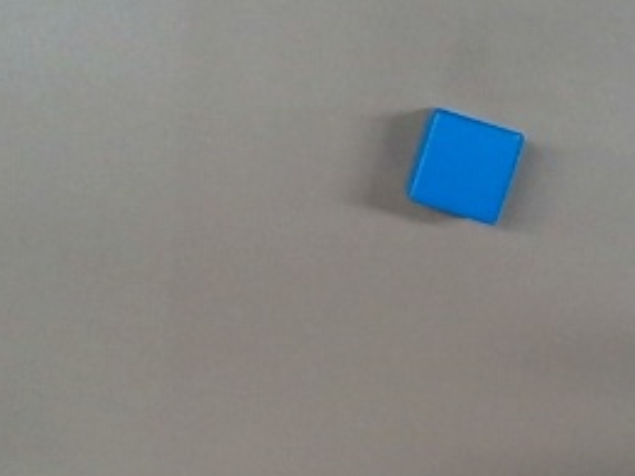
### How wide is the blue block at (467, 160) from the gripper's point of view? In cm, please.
5.0 cm.

